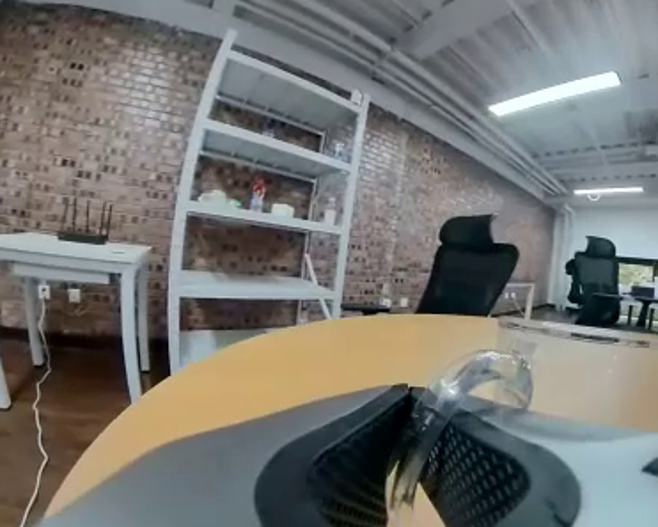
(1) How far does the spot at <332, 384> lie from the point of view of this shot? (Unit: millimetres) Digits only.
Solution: 348
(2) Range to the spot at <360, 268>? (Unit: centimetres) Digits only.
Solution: 249.4
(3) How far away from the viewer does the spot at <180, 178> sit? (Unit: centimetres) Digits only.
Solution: 183.9
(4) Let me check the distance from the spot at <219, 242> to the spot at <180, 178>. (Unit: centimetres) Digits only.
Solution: 52.2
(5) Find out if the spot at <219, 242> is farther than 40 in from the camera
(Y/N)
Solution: Y.
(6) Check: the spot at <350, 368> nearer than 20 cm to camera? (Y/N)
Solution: N.
